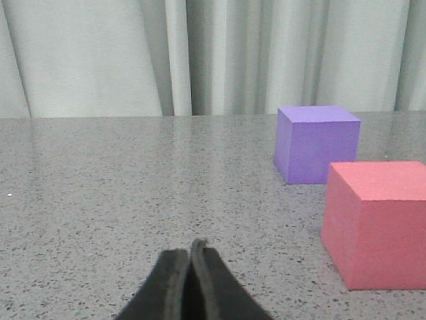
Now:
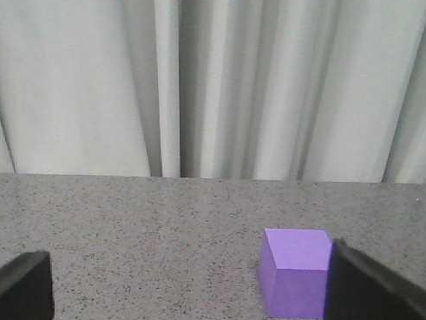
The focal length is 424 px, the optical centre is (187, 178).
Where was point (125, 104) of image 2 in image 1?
[136, 40]
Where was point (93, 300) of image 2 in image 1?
[110, 180]
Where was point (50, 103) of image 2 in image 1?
[64, 43]
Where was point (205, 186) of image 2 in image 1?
[217, 119]
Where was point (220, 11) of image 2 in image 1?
out of view
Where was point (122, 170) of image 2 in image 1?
[135, 111]
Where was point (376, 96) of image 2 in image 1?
[380, 19]
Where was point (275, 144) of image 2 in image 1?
[284, 76]
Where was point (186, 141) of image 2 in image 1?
[197, 81]
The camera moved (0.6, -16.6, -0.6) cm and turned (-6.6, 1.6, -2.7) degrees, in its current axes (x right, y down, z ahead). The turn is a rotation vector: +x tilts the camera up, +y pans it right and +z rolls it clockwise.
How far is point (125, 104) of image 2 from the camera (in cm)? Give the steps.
In image 1: (136, 40)
Lens distortion: small
Corrected for the turn = (136, 40) rotated by (6.6, -1.6, 2.7) degrees = (129, -20)
Shift in y = -20 - 104 = -124 px
Pixels from centre = -20 - 178 = -198 px
Depth = (focal length × move down - pixels from centre × move ahead) / shift = (424 × (-16.6) - (-198) × (-0.6)) / (-124) = (-7038.4 - 118.8) / (-124) = -7157.2 / (-124) = 57.7 cm
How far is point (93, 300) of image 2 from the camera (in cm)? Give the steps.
In image 1: (110, 180)
Lens distortion: small
Corrected for the turn = (110, 180) rotated by (6.6, -1.6, 2.7) degrees = (98, 127)
Shift in y = 127 - 300 = -173 px
Pixels from centre = 127 - 178 = -51 px
Depth = (focal length × move down - pixels from centre × move ahead) / shift = (424 × (-16.6) - (-51) × (-0.6)) / (-173) = (-7038.4 - 30.6) / (-173) = -7069 / (-173) = 40.9 cm
